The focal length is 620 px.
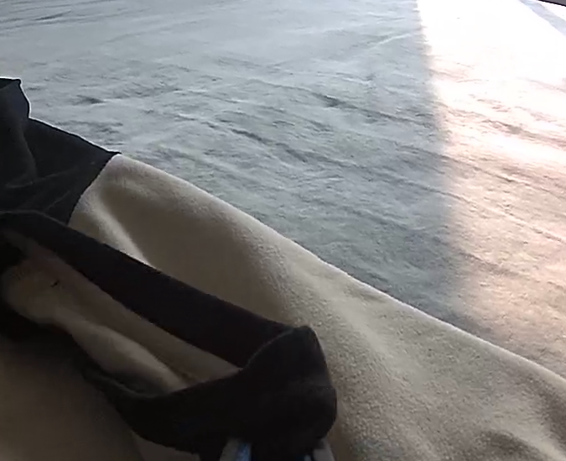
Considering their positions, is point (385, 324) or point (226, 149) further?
point (226, 149)

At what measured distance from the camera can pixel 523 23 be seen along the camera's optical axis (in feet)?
3.37

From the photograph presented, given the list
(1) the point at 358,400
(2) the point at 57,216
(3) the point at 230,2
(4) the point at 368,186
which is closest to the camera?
(1) the point at 358,400

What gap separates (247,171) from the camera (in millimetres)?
409

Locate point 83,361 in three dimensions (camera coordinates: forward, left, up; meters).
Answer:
(0.209, 0.071, -0.045)

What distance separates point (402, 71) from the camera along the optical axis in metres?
0.64

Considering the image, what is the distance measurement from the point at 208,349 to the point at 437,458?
0.259 feet

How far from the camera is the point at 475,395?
0.20 meters

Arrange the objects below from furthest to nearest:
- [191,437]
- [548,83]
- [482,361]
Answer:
[548,83]
[482,361]
[191,437]

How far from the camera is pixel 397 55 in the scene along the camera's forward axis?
2.314ft

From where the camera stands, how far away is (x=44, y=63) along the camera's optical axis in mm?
675

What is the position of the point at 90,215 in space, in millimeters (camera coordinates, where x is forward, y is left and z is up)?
(304, 97, 9)

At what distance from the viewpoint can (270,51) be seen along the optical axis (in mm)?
703

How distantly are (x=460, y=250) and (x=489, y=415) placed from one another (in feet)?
0.47

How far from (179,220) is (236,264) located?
0.05m

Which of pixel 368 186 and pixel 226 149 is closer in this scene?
pixel 368 186

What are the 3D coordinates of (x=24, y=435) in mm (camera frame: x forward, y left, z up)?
(198, 92, -71)

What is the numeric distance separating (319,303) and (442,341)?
49mm

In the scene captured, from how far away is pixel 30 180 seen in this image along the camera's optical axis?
0.36 metres

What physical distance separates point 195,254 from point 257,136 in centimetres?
21.1

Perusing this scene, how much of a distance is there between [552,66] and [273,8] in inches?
18.12

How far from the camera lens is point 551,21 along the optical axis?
109.8cm

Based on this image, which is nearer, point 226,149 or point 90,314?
point 90,314
